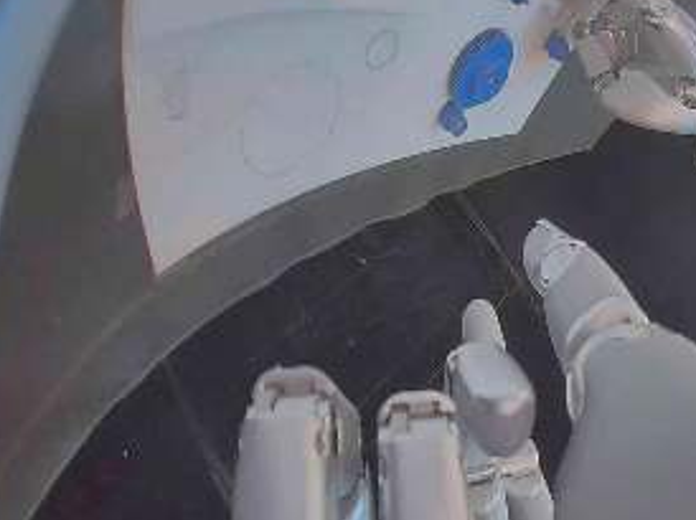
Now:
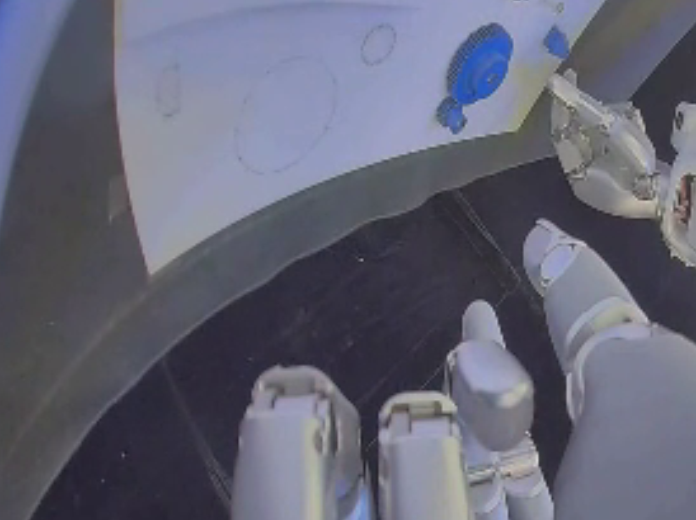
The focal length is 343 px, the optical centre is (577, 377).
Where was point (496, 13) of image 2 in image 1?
[497, 19]
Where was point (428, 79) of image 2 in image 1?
[430, 84]
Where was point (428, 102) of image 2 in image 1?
[430, 106]
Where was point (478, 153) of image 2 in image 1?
[480, 155]
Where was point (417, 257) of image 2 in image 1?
[419, 257]
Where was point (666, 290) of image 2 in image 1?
[667, 291]
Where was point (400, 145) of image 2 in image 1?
[402, 148]
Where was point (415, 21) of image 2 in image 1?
[417, 27]
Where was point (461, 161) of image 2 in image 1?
[462, 163]
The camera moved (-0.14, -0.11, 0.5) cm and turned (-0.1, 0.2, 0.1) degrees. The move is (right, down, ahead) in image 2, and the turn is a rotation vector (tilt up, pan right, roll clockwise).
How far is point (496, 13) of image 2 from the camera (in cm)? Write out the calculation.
In image 1: (497, 19)
Lens distortion: too large to triangulate
Depth by eye ≈ 19.9 cm
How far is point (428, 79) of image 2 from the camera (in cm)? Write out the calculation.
In image 1: (430, 84)
Lens distortion: too large to triangulate
Depth by eye ≈ 20.4 cm
